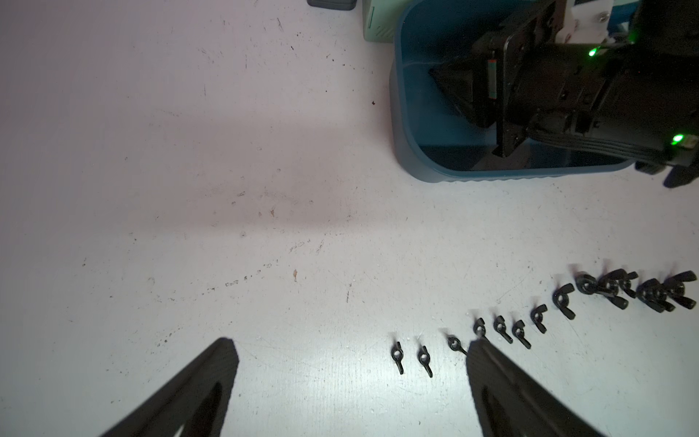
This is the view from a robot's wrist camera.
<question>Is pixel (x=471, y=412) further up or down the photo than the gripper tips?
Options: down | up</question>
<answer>down</answer>
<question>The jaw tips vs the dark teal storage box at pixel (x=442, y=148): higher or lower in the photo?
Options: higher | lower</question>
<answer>lower</answer>
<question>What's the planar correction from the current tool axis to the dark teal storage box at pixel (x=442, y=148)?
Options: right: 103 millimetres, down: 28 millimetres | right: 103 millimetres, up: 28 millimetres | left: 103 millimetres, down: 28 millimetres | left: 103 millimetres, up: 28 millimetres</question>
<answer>right: 103 millimetres, up: 28 millimetres</answer>
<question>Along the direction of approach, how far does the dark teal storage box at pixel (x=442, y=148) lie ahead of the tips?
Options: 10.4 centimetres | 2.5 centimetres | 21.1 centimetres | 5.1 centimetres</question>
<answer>21.1 centimetres</answer>
